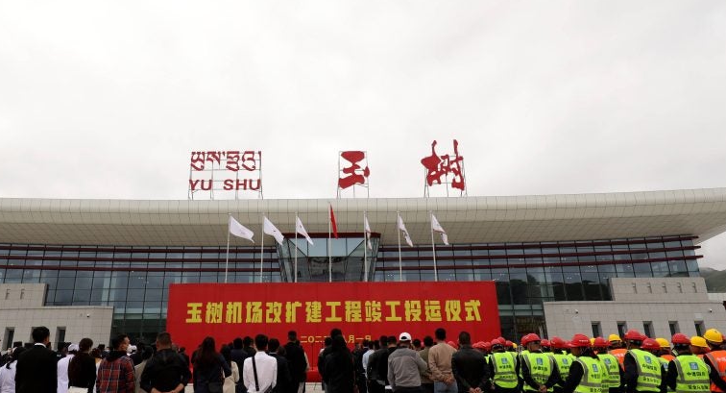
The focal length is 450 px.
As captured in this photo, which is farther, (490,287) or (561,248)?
(561,248)

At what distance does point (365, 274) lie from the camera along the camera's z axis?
24596 mm

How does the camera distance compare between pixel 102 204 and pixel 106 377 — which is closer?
pixel 106 377

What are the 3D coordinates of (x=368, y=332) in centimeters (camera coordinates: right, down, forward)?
(19, 609, 1968)

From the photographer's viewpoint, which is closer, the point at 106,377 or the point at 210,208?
the point at 106,377

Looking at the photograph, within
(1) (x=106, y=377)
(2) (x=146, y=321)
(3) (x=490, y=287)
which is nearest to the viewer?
(1) (x=106, y=377)

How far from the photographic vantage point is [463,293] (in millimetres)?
20642

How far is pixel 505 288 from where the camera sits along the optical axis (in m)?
28.6

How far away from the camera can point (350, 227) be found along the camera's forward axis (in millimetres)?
25696

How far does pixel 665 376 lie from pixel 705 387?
1.59 feet

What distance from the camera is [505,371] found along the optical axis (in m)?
8.20

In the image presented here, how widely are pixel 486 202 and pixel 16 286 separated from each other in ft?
92.5

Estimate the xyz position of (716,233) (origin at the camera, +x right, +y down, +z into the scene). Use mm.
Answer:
(21764, 2346, 29551)

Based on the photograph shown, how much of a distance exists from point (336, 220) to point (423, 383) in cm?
1675

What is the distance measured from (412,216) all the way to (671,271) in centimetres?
1674

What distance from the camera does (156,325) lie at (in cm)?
2587

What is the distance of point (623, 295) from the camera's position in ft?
90.7

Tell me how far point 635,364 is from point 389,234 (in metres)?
21.1

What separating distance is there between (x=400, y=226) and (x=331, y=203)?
14.3 ft

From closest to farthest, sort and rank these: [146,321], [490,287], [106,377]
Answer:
[106,377] < [490,287] < [146,321]

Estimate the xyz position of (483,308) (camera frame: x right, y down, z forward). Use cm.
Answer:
(537, 511, 2047)

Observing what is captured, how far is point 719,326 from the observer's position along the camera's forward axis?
2691 cm

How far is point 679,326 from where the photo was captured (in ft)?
87.8
